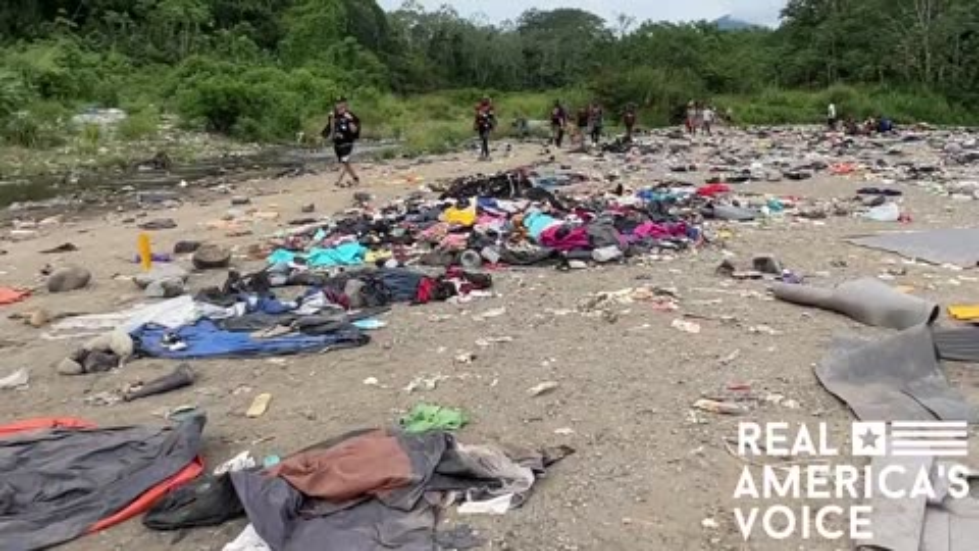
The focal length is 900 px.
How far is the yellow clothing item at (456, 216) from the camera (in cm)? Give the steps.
Edge pixels: (441, 216), (477, 216)
True span ≈ 38.9 cm
Span in pixels = 477 - 441 = 36 px
Depth = focal length × true span / span in pixels = 900 × 38.9 / 36 = 972.5 cm
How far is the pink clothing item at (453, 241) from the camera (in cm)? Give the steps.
Edge pixels: (439, 242), (467, 243)
True span ≈ 27.5 cm
Span in pixels = √((467 - 439)² + (243 - 242)²) = 28 px
Depth = focal length × true span / span in pixels = 900 × 27.5 / 28 = 883.9 cm
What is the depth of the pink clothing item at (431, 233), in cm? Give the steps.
Edge pixels: (419, 239), (446, 223)
True span ≈ 32.2 cm
Span in pixels = √((446 - 419)² + (239 - 223)²) = 31 px
Depth = focal length × true span / span in pixels = 900 × 32.2 / 31 = 934.8 cm
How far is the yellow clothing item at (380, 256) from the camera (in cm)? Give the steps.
Edge pixels: (364, 257), (392, 254)
True span ≈ 27.5 cm
Span in pixels = √((392 - 364)² + (257 - 254)²) = 28 px
Depth = focal length × true span / span in pixels = 900 × 27.5 / 28 = 883.9 cm
